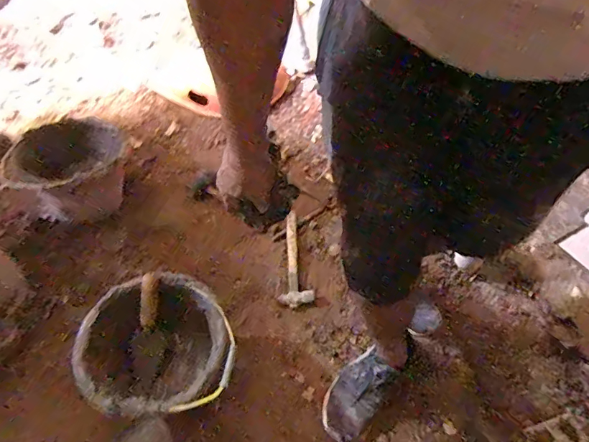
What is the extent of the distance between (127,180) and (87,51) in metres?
0.74

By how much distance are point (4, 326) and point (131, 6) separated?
1.42 m

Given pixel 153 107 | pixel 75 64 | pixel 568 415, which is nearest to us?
pixel 568 415

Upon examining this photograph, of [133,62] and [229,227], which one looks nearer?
[229,227]

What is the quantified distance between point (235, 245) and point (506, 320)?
78.6cm

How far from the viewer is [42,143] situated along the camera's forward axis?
49.22 inches

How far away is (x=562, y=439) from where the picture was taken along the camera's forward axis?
1117mm

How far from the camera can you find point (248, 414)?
96.1 cm

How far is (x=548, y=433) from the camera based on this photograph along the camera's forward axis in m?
1.13

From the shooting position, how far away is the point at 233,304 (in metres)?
1.12

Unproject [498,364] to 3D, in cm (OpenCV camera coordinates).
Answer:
(56.7, 39.7, 123.6)

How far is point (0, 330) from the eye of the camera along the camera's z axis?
1072 millimetres

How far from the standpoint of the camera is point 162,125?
144.2 centimetres

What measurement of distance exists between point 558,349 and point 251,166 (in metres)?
1.01

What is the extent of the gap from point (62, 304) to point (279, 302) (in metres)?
0.55

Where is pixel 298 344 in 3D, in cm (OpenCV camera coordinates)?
(0.9, 29.1, 105.3)

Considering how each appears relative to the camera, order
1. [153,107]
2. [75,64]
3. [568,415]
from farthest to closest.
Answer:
[75,64] > [153,107] > [568,415]

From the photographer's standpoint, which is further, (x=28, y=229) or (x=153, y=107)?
(x=153, y=107)

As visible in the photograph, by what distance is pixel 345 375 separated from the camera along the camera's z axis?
3.268ft

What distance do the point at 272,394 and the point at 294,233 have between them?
1.348 ft

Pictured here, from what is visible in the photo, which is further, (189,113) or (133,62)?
(133,62)

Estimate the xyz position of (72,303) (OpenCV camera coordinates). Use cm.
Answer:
(-56.6, 21.0, 114.0)

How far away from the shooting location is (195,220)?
1304 mm
